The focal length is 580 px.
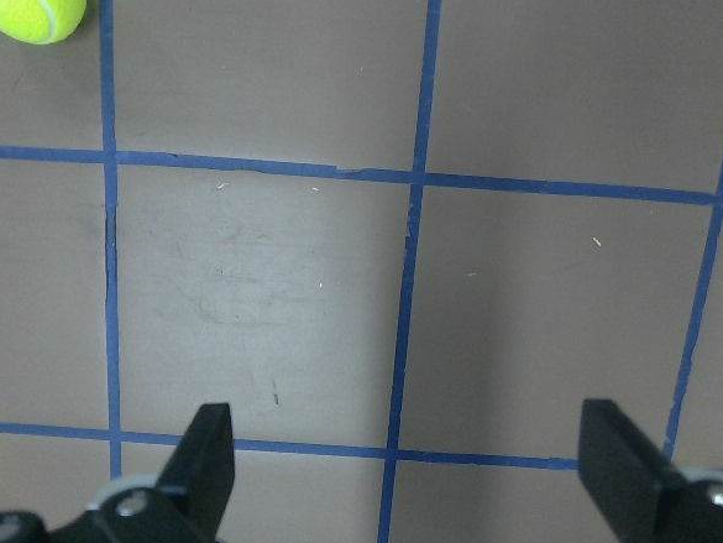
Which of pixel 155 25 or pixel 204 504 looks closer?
pixel 204 504

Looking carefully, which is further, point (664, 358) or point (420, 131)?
point (664, 358)

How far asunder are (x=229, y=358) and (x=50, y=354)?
150mm

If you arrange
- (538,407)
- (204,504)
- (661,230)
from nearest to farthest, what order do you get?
(204,504)
(661,230)
(538,407)

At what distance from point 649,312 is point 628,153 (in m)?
0.132

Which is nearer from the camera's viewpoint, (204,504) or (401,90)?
(204,504)

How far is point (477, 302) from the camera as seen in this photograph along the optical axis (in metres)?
0.474

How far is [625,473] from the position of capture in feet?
0.385

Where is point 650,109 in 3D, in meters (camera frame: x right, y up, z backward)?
(0.221, 0.124, -0.440)

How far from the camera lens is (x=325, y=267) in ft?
1.534

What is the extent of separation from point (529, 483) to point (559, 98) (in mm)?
327

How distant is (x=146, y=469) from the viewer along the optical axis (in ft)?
1.664

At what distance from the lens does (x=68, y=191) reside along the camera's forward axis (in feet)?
1.490

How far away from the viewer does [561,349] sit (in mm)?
483

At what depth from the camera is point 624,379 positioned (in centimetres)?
48.8

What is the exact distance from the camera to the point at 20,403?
494mm

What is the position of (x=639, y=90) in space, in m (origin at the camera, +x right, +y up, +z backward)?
(0.211, 0.137, -0.437)

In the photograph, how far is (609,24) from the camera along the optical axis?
1.400 ft

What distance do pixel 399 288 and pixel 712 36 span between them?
0.302 m

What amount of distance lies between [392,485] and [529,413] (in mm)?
136

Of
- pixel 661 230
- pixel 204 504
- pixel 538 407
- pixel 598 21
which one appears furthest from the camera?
pixel 538 407

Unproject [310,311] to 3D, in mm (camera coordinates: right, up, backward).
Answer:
(-42, -33, -476)

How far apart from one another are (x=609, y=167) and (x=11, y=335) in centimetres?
50.4
